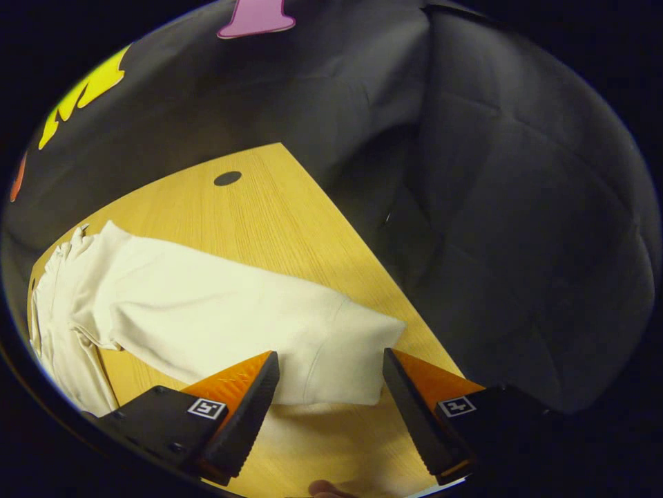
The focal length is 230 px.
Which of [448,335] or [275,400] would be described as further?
[448,335]

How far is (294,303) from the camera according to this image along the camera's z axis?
18.4 centimetres

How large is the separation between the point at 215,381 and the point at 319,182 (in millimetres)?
536

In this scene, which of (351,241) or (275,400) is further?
(351,241)

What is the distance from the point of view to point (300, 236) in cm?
25.7

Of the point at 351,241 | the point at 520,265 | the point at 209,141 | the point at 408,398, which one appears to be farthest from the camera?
the point at 209,141

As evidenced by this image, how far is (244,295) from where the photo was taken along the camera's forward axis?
193mm

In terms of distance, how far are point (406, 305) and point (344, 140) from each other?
46.5 centimetres

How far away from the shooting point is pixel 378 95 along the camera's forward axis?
401 millimetres

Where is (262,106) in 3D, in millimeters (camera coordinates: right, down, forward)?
(-157, -366, 386)

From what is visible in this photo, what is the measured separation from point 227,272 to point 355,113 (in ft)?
1.587

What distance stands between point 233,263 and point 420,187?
0.497 meters

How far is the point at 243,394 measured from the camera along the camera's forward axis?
7.8cm

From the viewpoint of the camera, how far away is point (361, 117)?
442 millimetres

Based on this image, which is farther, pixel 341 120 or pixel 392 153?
pixel 392 153

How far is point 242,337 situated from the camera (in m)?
0.161

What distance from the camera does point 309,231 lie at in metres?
0.263

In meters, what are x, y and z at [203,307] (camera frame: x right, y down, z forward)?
(-0.123, 0.062, 0.179)

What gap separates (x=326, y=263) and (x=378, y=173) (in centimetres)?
44.7

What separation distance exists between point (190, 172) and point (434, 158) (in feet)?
1.882

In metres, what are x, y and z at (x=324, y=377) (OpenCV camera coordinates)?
(-0.005, 0.107, 0.138)

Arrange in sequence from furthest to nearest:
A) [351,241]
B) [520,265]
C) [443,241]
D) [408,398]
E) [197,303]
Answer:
[443,241] → [520,265] → [351,241] → [197,303] → [408,398]

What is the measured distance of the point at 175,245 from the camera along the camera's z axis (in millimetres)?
241
